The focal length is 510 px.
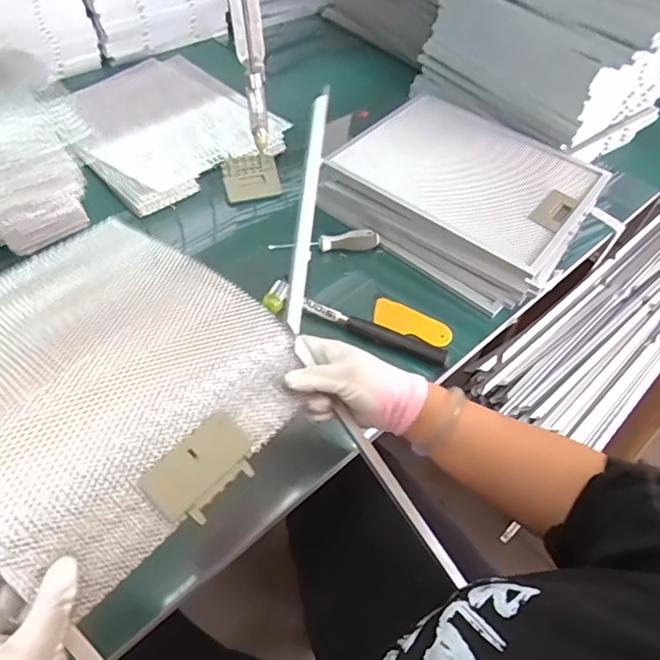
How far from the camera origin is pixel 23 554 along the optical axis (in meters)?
0.33

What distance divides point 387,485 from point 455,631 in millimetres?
195

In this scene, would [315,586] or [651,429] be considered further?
[651,429]

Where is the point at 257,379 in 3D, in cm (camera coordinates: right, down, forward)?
(-6.4, 4.4, 44.8)

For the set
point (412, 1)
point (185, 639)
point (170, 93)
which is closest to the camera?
point (185, 639)

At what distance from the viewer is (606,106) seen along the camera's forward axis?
77.6cm

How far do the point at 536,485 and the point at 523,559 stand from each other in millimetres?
273

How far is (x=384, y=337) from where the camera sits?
2.093 ft

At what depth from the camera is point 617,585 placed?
0.29 metres

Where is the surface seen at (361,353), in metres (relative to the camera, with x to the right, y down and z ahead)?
(0.029, 0.023, 0.478)

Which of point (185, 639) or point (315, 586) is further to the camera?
point (315, 586)

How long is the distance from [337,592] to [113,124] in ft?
2.69

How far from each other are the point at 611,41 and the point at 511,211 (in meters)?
0.32

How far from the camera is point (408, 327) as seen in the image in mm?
664

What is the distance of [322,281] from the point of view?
0.76 m

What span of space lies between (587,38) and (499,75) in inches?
6.44

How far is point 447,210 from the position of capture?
1.05 m

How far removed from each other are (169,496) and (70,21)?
93.4 centimetres

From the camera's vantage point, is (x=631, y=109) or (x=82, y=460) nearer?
(x=82, y=460)

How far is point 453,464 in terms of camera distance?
0.48 meters

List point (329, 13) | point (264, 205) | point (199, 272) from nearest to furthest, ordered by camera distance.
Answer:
1. point (199, 272)
2. point (264, 205)
3. point (329, 13)

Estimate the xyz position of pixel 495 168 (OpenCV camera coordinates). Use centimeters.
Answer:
(29.2, -28.4, 89.3)

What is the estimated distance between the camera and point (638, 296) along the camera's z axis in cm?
85.9
